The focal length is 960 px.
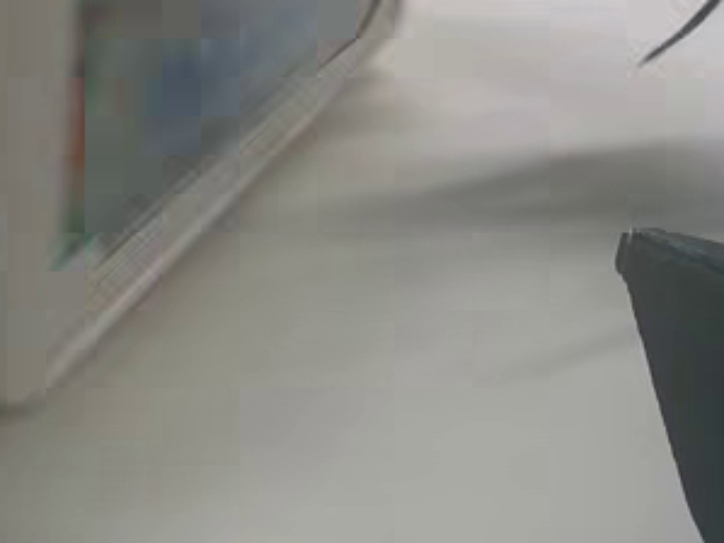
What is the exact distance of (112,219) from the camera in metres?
0.230

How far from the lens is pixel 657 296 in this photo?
0.099m

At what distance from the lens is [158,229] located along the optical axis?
0.259 meters

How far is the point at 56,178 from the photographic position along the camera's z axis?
197 mm

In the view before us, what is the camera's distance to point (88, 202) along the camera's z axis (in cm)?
21.5

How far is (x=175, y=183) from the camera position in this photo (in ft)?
0.845

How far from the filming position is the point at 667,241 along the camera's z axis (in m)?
0.099
